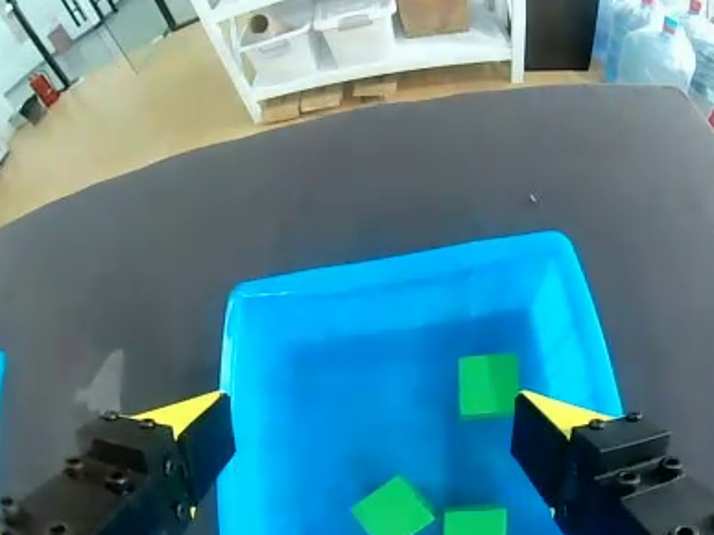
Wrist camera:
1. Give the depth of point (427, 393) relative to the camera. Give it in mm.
207
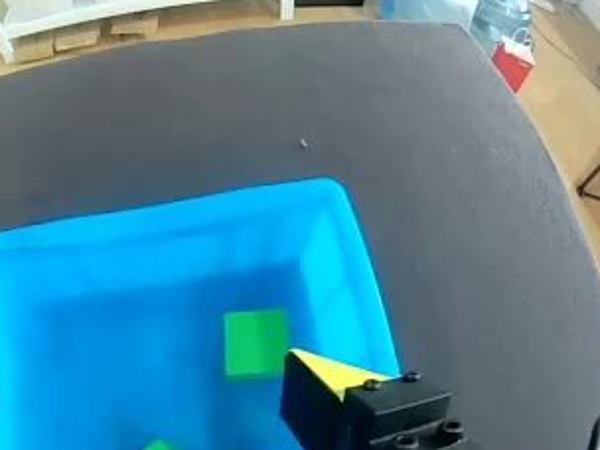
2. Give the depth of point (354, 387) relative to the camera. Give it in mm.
94
